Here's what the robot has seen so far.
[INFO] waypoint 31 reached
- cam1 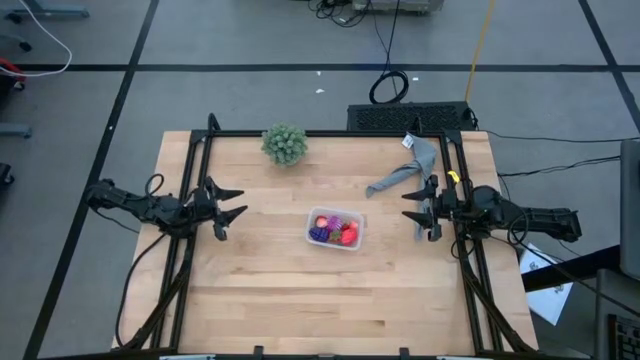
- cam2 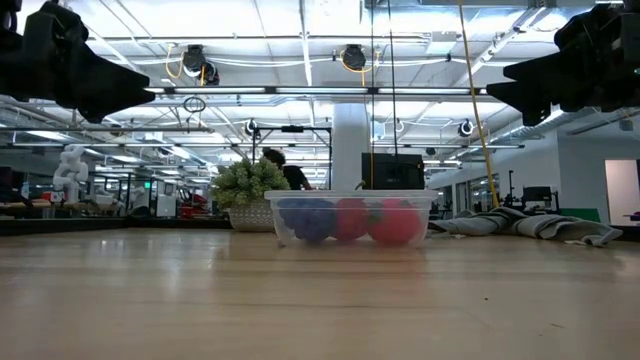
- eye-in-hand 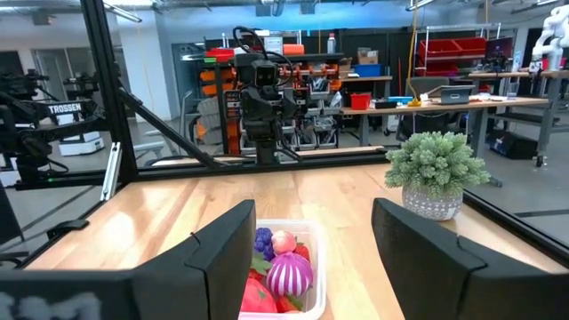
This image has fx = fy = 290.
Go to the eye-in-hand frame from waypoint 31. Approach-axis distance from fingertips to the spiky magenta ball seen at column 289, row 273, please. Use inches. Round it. 6
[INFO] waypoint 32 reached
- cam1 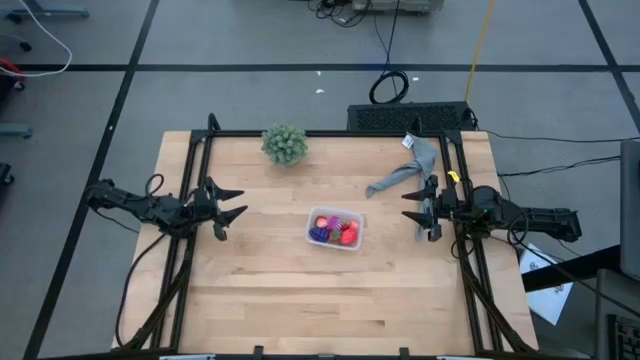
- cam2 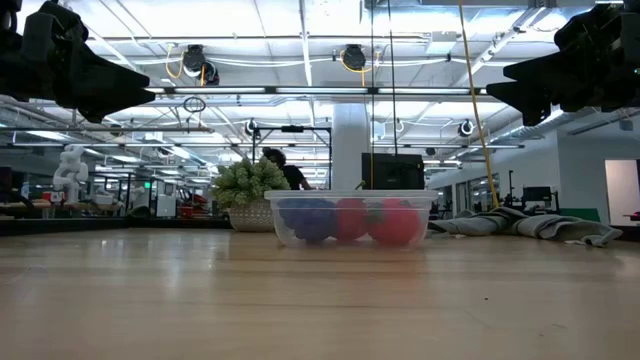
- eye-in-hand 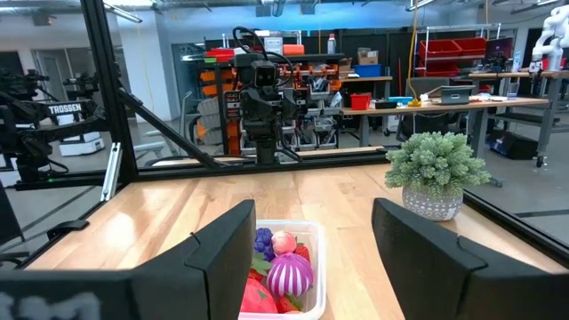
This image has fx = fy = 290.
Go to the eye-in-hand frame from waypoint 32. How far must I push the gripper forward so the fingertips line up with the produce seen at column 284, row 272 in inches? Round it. 6
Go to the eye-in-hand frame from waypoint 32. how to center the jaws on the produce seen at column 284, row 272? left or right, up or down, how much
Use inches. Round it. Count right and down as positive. 0, 7
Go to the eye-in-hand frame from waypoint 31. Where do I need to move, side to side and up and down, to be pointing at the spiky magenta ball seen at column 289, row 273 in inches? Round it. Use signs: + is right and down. 0, 7
